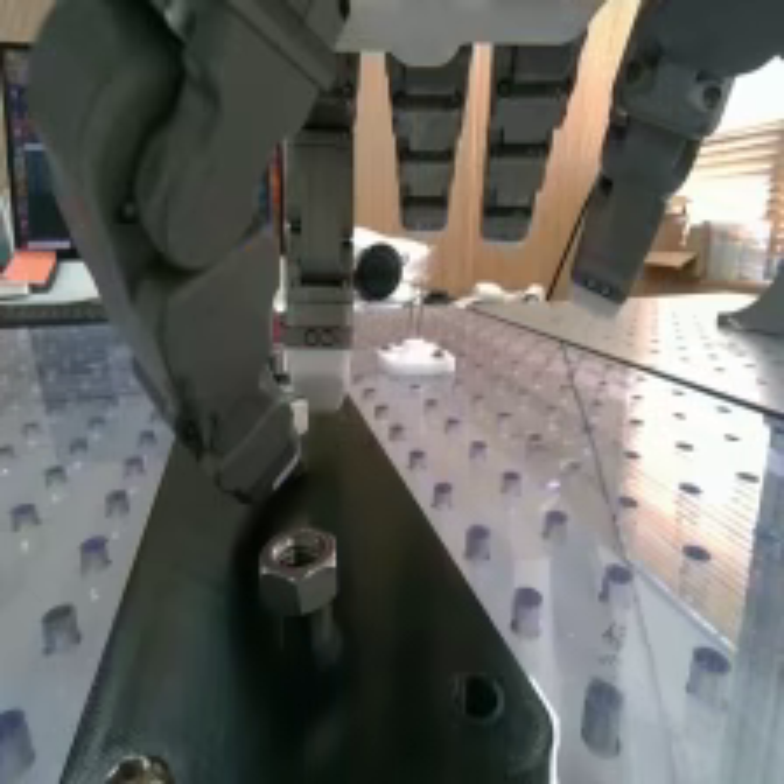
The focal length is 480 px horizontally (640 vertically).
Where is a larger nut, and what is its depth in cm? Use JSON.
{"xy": [299, 568], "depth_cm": 7.9}
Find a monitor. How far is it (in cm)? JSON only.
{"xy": [36, 218], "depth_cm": 96.8}
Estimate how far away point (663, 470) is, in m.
0.165
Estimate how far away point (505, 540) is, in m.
0.129
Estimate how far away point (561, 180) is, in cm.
307.5
